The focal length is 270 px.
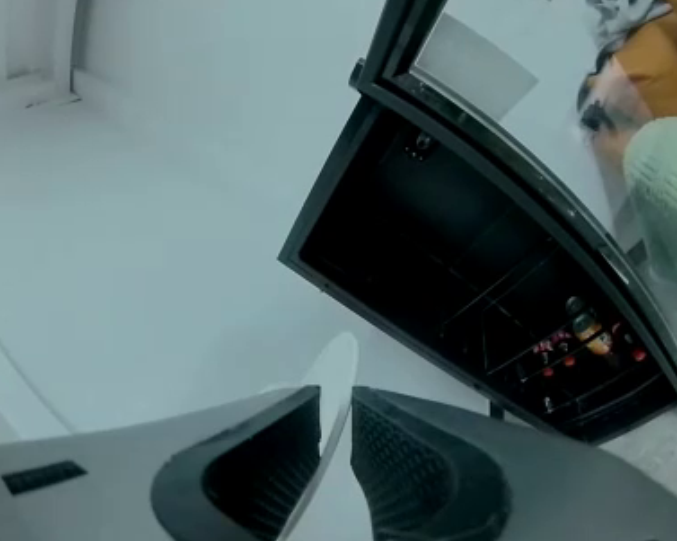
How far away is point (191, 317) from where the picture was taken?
2.344ft

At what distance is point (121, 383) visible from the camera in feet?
1.740

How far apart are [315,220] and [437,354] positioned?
35.9 centimetres

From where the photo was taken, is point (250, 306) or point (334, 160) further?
point (250, 306)

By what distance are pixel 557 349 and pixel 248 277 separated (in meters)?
0.953

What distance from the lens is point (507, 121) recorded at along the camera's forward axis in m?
0.240

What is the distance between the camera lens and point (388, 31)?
200mm

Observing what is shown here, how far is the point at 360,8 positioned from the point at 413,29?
0.593m

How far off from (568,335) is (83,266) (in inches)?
54.69

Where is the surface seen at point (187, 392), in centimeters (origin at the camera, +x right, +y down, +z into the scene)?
(-37.4, 30.6, 59.7)

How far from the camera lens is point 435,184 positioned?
631 mm

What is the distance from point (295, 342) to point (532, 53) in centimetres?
82.1

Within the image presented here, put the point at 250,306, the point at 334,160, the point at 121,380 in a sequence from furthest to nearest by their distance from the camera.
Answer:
the point at 250,306, the point at 121,380, the point at 334,160

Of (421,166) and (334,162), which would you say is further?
(421,166)

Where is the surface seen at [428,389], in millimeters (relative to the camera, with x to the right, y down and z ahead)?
(319, 424, 905)

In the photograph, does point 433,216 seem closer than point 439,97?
No

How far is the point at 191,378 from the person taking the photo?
62.1cm

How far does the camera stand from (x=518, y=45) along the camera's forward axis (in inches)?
7.02

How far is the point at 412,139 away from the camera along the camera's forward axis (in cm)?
37.0

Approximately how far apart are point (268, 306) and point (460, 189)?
0.649 meters

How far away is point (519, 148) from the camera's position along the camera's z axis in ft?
0.817

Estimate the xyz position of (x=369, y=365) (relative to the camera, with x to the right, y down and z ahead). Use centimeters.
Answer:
(10.1, 31.5, 87.2)

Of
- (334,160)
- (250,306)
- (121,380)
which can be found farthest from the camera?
(250,306)
